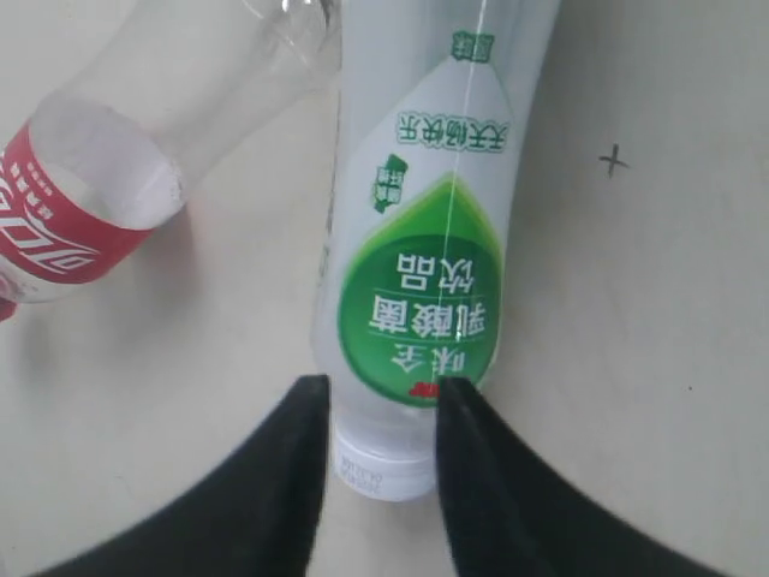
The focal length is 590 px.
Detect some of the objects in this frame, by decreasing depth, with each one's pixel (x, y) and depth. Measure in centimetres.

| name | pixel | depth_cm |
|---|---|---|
| clear bottle red label | [43, 233] | 22.2 |
| white green plastic bottle | [436, 95] | 15.5 |

